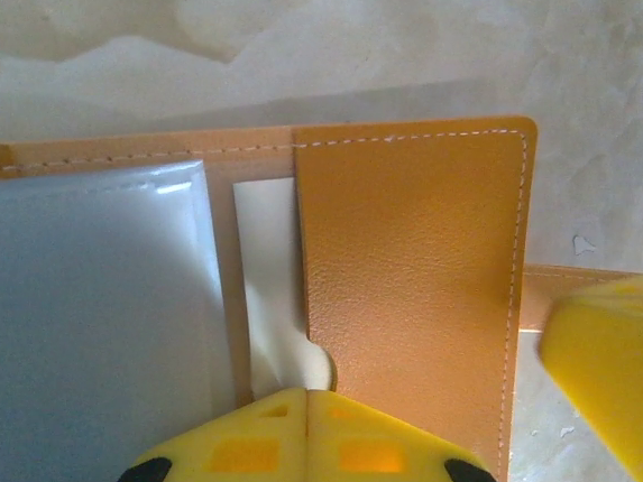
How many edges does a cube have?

12 edges

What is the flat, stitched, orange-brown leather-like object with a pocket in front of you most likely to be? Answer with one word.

Wallet

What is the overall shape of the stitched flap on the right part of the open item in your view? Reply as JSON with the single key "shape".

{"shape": "rectangle"}

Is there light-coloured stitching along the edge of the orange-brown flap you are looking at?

Yes, there is.

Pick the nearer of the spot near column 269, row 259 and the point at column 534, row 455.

the spot near column 269, row 259

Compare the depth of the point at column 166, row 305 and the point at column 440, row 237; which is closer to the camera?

the point at column 166, row 305

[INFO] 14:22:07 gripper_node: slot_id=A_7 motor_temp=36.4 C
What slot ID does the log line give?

A_7

